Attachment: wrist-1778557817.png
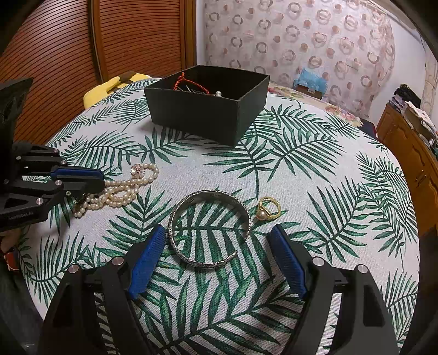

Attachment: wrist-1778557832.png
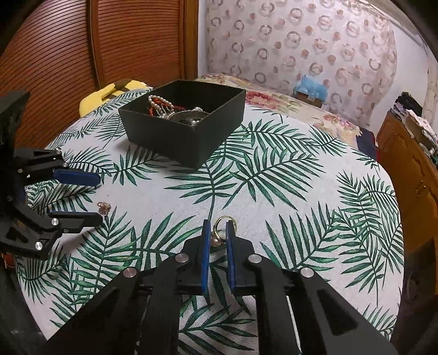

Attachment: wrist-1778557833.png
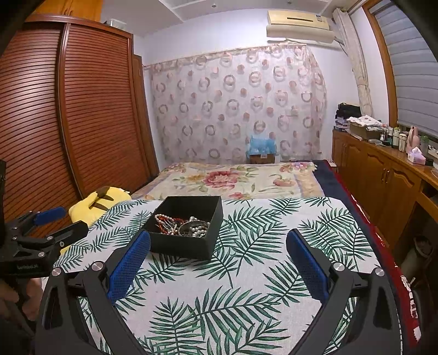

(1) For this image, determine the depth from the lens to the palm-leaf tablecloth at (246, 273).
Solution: Roughly 9.2 inches from the viewpoint.
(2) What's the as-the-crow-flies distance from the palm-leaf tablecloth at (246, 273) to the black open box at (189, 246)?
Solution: Roughly 4.0 inches in a straight line.
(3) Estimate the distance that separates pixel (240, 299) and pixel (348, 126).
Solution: Just about 80.9 inches.
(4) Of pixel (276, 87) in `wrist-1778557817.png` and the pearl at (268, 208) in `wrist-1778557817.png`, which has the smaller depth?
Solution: The pearl at (268, 208) in `wrist-1778557817.png`, it seems.
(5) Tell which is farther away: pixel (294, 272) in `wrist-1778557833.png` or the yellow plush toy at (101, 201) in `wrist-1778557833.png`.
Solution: Probably the yellow plush toy at (101, 201) in `wrist-1778557833.png`.
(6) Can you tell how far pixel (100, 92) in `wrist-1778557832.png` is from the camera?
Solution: It's 19.7 inches away.
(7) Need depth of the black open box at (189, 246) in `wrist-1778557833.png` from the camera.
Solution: The black open box at (189, 246) in `wrist-1778557833.png` sits about 10.1 inches away.
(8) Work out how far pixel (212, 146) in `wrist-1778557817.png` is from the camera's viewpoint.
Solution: Close to 7.2 inches.
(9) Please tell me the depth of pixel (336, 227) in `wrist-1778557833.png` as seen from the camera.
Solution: Depth: 10.8 inches.
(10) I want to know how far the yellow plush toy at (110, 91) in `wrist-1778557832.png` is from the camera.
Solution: 20.9 inches.
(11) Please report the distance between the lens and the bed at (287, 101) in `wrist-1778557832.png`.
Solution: Estimated at 40.8 inches.
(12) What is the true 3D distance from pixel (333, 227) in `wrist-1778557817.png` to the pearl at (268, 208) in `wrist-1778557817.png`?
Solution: They're about 2.6 inches apart.
